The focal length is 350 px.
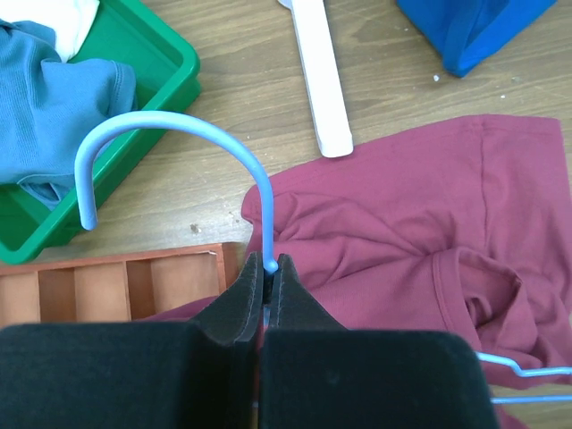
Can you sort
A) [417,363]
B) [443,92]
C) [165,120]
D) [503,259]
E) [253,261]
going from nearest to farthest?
[417,363] → [165,120] → [253,261] → [503,259] → [443,92]

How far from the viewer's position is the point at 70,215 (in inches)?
12.17

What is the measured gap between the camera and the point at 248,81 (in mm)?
355

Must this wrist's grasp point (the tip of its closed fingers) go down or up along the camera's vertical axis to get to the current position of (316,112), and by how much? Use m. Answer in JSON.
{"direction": "up", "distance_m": 0.118}

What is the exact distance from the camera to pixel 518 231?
12.45 inches

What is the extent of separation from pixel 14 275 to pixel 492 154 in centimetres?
49.0

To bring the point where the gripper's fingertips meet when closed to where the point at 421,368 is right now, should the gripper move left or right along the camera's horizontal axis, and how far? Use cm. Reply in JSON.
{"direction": "right", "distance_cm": 1.8}

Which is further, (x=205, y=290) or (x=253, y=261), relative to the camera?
(x=205, y=290)

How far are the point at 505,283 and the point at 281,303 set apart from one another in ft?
0.930

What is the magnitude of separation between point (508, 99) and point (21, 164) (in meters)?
0.442

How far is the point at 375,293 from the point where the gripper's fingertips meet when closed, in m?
0.172

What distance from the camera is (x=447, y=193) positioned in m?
0.328

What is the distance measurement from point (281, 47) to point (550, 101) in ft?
0.870

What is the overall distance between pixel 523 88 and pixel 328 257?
0.822ft

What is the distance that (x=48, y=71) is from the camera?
0.994 ft

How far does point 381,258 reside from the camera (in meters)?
0.313

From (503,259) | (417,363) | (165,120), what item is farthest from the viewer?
(503,259)

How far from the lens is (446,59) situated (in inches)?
12.17

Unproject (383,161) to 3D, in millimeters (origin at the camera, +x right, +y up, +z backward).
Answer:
(92, 55, -337)

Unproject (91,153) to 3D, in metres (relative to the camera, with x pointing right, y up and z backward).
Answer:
(-0.056, 0.019, -0.098)

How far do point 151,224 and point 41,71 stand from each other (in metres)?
0.165

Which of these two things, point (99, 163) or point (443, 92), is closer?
point (99, 163)

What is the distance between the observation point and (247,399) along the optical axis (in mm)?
62

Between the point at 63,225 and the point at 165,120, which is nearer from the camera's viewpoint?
the point at 165,120

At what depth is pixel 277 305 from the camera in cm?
9.0

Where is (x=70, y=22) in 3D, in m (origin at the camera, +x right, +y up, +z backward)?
(-0.228, 0.205, -0.362)

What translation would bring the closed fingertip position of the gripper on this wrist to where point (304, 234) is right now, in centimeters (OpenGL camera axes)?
(2.0, 0.5, -16.3)
